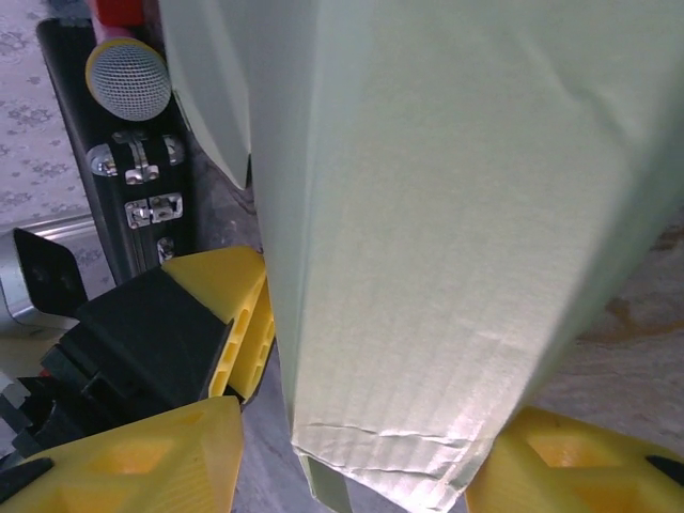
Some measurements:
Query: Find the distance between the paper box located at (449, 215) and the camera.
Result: Depth: 61 mm.
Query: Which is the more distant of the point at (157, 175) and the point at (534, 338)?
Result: The farther one is the point at (157, 175).
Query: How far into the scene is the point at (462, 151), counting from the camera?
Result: It's about 57 mm away.
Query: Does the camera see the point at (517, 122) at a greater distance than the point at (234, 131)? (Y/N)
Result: N
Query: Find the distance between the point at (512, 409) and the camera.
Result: The depth is 70 mm.
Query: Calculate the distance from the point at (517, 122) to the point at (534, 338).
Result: It comes to 32 mm.
